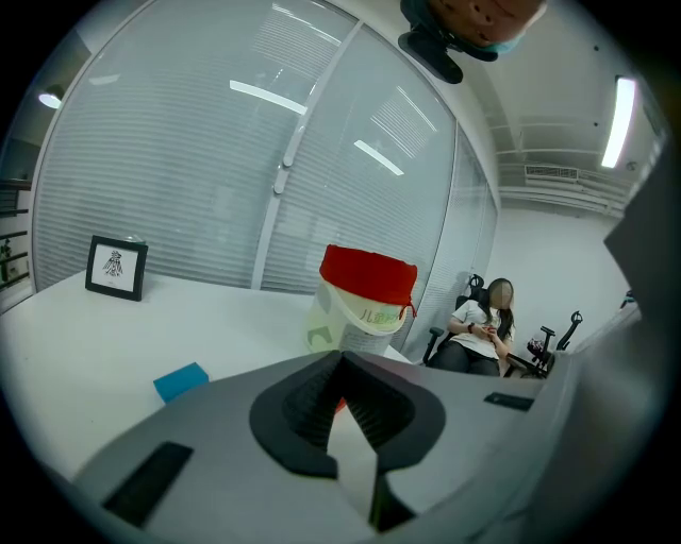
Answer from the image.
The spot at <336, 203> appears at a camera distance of 57.5 centimetres.
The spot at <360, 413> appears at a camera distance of 7.8 centimetres.
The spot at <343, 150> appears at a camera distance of 53.0 centimetres.
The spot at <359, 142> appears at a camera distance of 55.2 centimetres.
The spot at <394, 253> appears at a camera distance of 79.9 centimetres.
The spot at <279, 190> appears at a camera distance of 44.8 centimetres.
